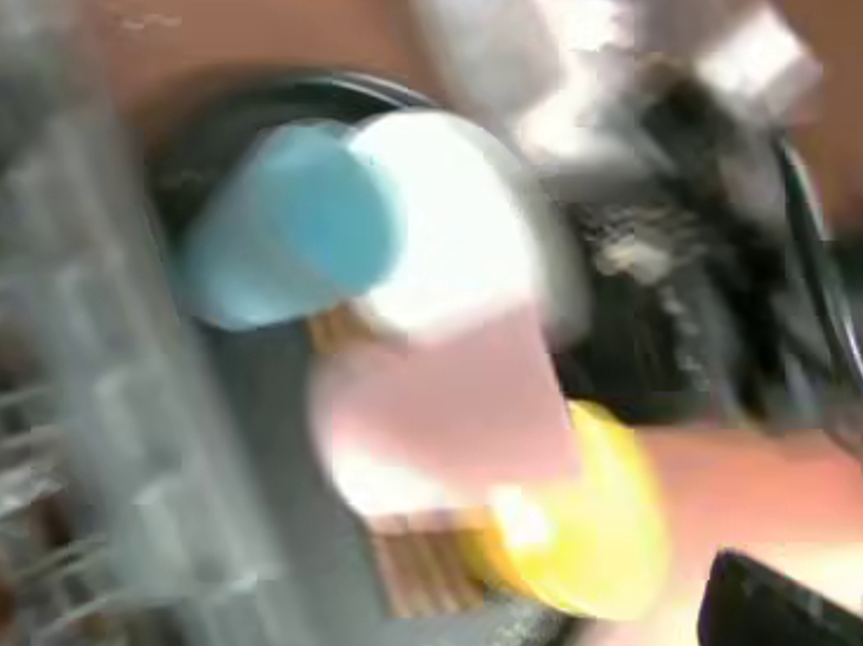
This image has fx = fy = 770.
tcp to the light blue cup at (293, 239) along the approach axis, how far
Answer in centimeters. No need to be exact.
Answer:
22 cm.
Should the TCP slide left or right to align with the light blue cup at (293, 239)?
Answer:
Left.
